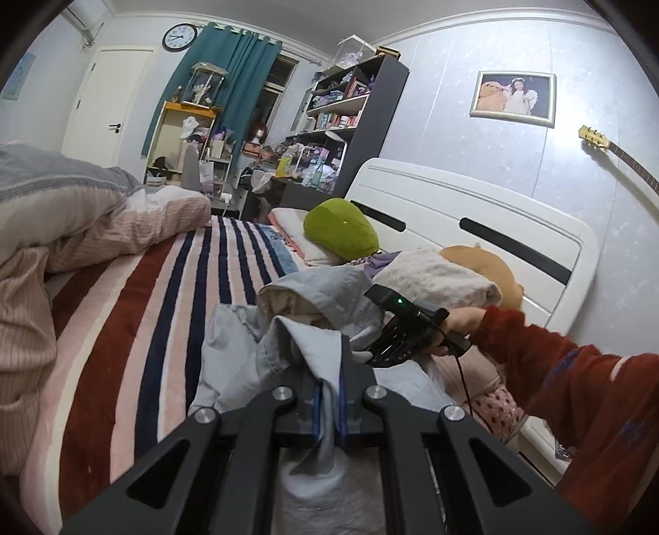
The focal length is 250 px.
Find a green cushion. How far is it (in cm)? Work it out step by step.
Pixel: (337, 225)
Edges: (311, 210), (378, 248)
Size in the image = √((378 − 311)² + (248 − 210)²) = 77 px
True size ≈ 34.4 cm
Distance from the camera = focal length × true size / size in the image = 250 × 34.4 / 77 = 111.7 cm
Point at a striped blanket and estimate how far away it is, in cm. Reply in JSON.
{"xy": [129, 318], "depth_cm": 36.8}
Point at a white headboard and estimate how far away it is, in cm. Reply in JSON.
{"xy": [477, 203], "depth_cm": 91.4}
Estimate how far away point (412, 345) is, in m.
0.360
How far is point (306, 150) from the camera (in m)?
2.170
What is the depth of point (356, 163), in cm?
162.8
